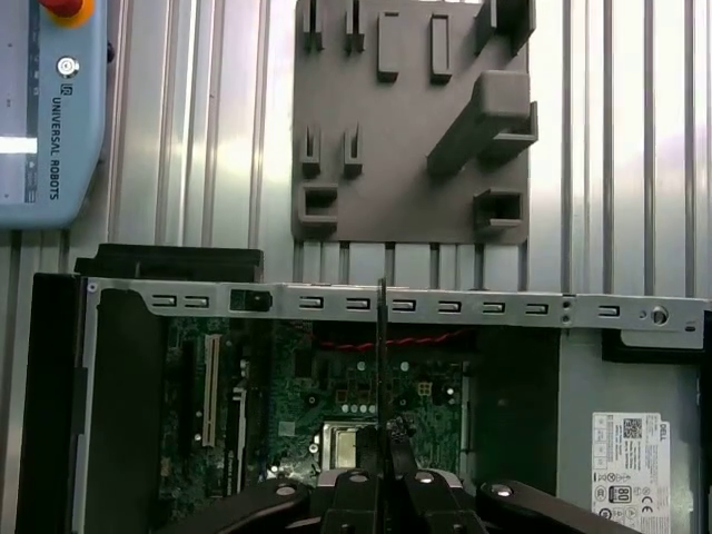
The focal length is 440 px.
farther target (point (518,48), point (665,485)) - point (518,48)
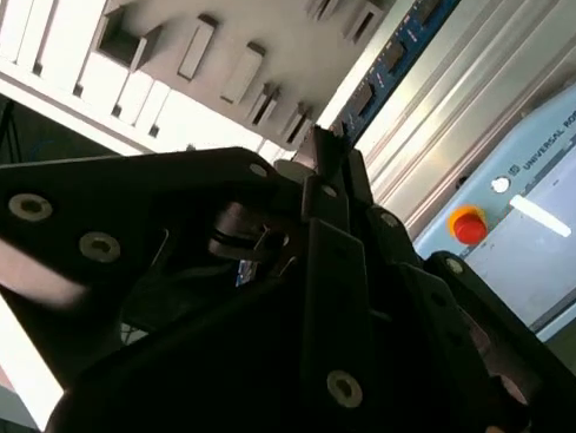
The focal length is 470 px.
farther target (point (525,356), point (35,81)) - point (35,81)
